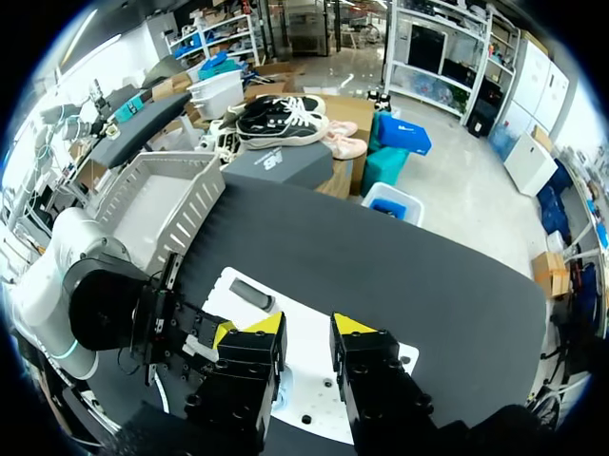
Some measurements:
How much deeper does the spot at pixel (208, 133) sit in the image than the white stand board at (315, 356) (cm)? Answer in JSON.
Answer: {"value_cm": 56.1}
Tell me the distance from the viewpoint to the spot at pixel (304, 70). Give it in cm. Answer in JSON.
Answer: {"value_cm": 272.9}
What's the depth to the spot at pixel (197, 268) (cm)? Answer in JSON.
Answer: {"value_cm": 29.2}
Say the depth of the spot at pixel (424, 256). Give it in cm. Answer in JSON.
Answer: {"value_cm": 27.5}
